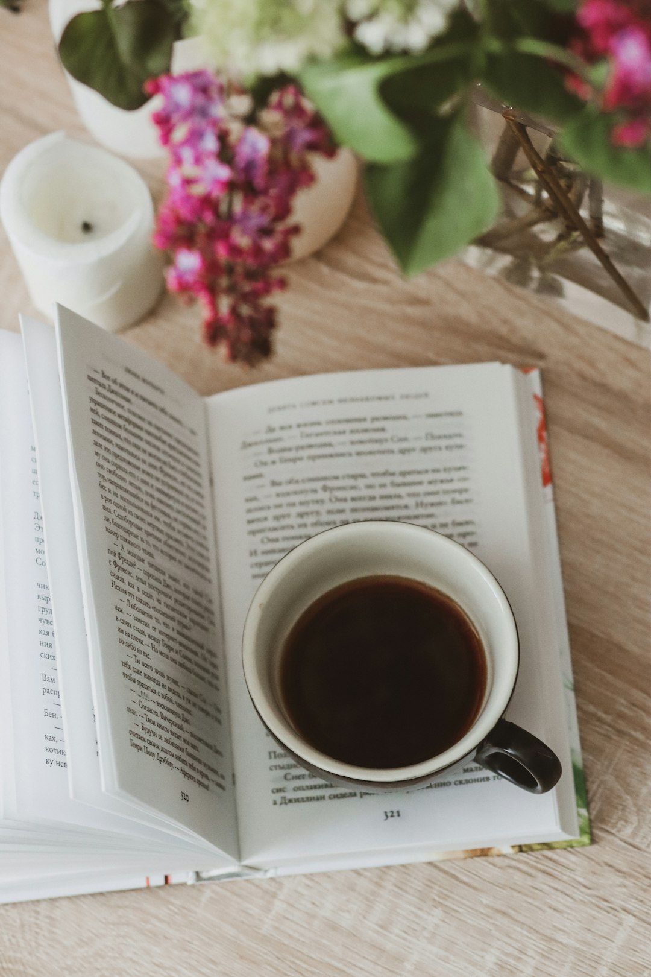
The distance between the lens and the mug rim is 19.9 in.
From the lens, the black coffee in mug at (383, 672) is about 22.6 in away.
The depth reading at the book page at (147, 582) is 22.2 in.
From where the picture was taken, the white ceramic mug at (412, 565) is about 22.5 in away.
